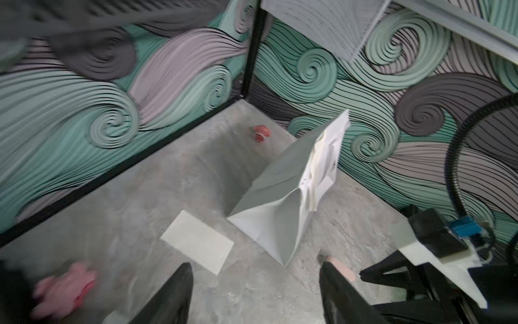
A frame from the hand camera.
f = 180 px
wrist-cam TCP alignment to the pink soft toy at (58, 293) = 29.8 cm left, then 19.7 cm down.
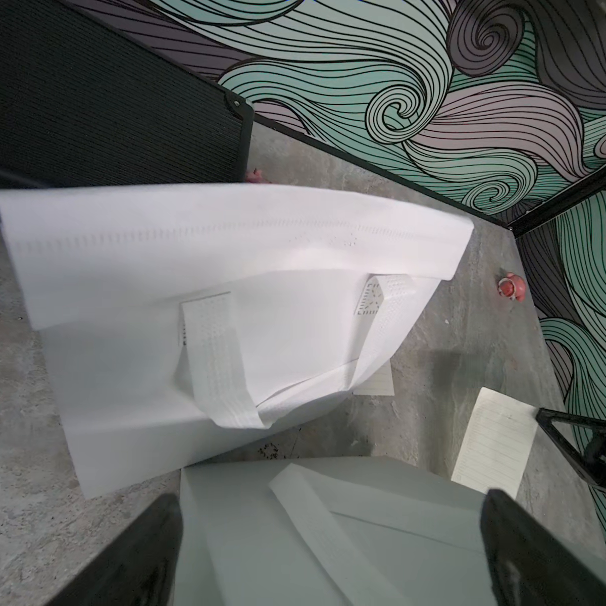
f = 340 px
wrist-cam TCP alignment to the black case at (5, 93) = 26.4 cm left, then 11.0 cm up.
